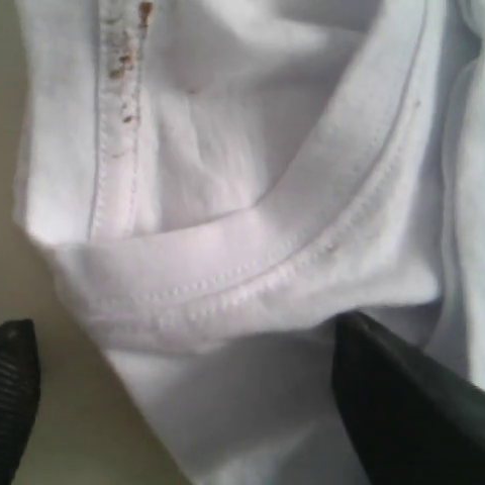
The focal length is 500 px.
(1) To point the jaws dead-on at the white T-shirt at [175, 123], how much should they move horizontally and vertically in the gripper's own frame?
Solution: 0.3 cm left and 5.1 cm up
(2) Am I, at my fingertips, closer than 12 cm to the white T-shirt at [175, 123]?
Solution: yes
